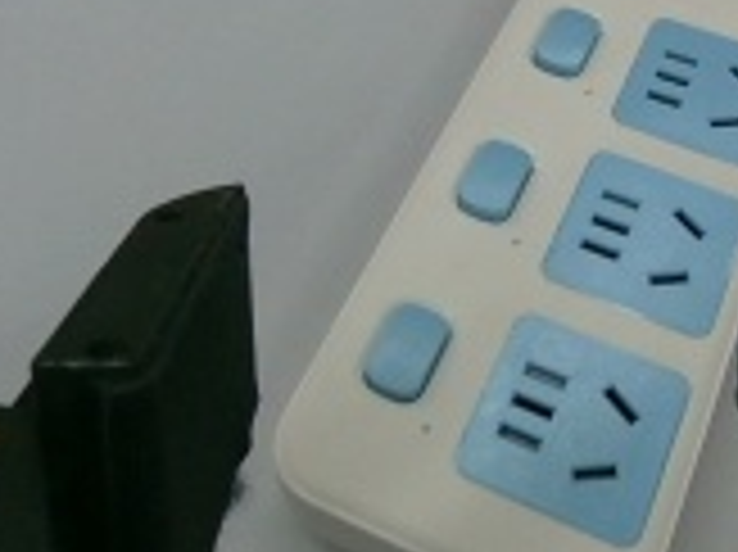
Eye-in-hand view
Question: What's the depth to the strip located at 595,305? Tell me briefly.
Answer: Estimated at 7.5 inches.

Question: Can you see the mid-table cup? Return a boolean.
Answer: false

